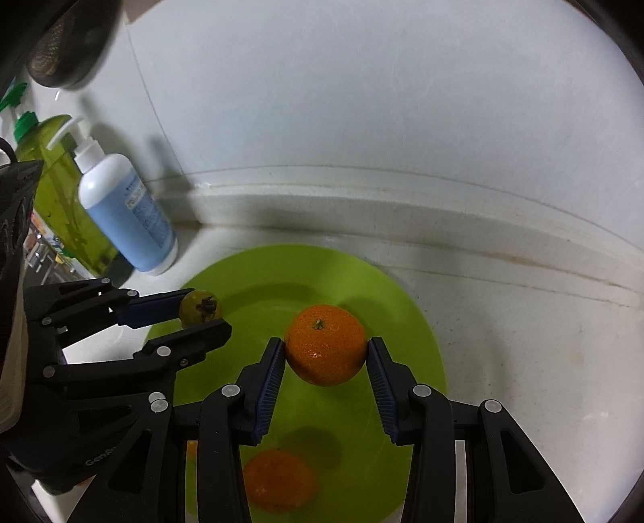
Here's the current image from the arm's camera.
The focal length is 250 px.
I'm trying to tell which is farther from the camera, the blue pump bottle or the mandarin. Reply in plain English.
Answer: The blue pump bottle sits farther back.
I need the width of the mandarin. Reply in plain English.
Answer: Looks like 0.038 m.
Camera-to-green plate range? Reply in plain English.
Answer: I'd estimate 0.162 m.
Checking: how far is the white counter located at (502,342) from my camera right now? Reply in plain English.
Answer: I'd say 0.151 m.
